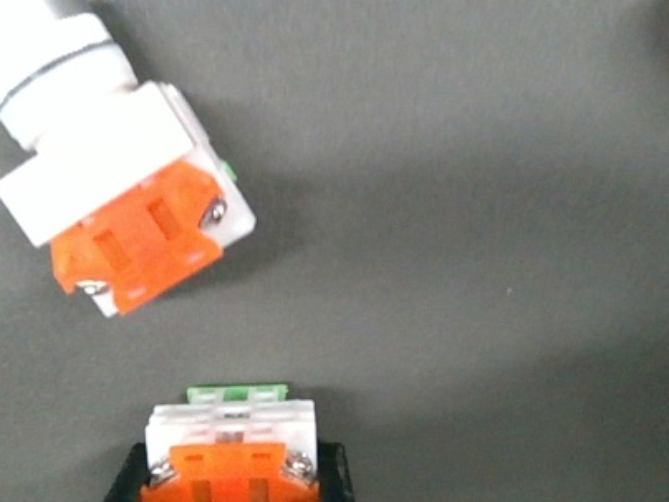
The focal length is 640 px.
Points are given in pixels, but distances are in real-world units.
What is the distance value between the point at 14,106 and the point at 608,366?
149mm

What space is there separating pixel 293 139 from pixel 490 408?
8.4 centimetres

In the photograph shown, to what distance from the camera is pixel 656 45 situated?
0.150 m

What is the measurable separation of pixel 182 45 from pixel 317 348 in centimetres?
7.7

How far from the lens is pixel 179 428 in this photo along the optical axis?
0.137 metres

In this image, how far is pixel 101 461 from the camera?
159mm

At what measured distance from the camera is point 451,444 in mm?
167

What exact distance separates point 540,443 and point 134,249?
115 millimetres

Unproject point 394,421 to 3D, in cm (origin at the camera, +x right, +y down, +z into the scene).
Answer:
(1.5, 4.3, 16.4)

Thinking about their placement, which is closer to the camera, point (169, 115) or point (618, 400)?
point (169, 115)

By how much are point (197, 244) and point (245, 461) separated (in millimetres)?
46

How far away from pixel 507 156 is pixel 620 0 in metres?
0.041

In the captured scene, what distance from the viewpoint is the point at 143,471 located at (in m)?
0.140

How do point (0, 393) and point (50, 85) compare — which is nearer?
point (50, 85)

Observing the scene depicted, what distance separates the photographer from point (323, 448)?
0.505 ft

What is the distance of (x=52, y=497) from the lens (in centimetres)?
16.0

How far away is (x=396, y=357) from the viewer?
0.160m

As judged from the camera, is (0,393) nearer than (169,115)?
No

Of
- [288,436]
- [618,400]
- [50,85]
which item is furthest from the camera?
[618,400]

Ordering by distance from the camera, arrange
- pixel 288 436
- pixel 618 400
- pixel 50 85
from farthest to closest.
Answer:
pixel 618 400
pixel 288 436
pixel 50 85

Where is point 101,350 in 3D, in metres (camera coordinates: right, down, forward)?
(-0.057, 0.025, 0.153)

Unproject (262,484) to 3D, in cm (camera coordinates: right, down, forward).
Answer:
(-1.5, 4.8, 13.0)

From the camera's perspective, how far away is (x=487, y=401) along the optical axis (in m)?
0.165
